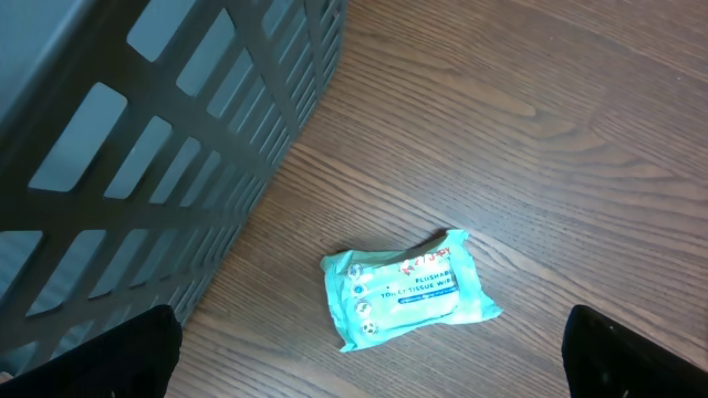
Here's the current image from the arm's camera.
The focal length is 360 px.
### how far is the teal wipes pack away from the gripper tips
About 18.6 cm

